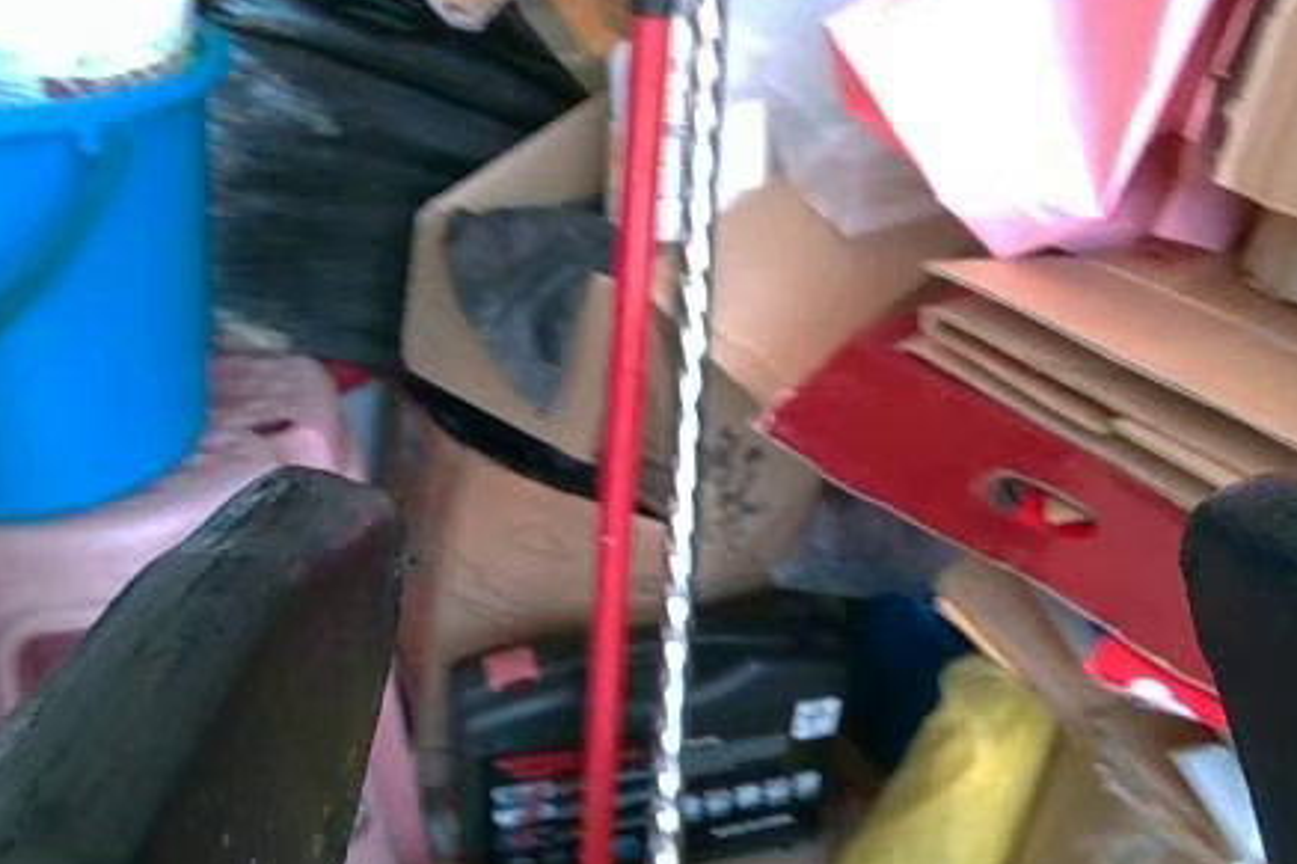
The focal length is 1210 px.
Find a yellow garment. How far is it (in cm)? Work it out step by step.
Location: (936, 838)
Edges: (899, 769), (1015, 836)
Apparent size = √((1015 - 899)² + (836 - 769)²) = 134 px
Real size ≈ 9.3 cm
Depth = focal length × real size / apparent size = 1210 × 9.3 / 134 = 84.0 cm
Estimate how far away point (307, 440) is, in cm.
81.0
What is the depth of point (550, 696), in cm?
88.3
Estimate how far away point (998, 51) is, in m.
0.589
